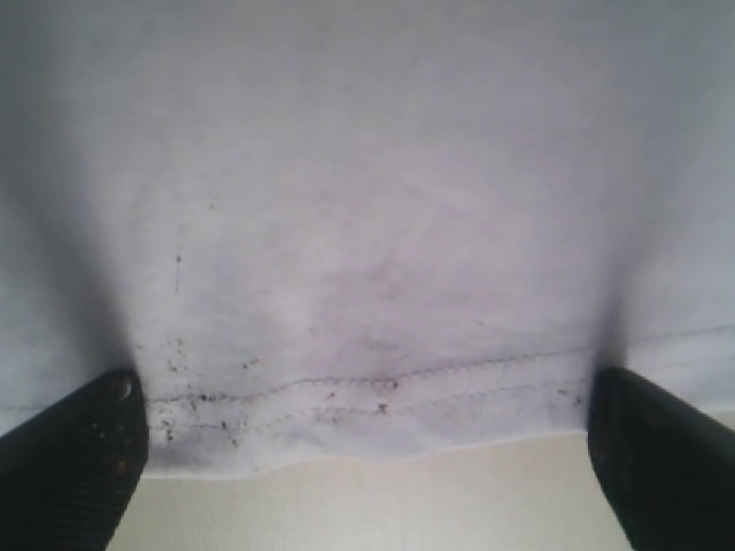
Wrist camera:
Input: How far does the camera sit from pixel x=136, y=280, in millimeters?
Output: It's about 108 millimeters away.
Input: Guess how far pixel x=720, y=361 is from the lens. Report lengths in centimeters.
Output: Depth: 12 centimeters.
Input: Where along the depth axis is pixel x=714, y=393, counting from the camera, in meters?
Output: Approximately 0.12 meters.
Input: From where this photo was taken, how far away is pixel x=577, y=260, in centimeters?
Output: It's 11 centimeters away.
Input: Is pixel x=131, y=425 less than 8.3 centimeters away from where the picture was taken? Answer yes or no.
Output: No
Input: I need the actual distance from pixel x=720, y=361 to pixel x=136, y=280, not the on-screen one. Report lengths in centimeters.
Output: 12 centimeters
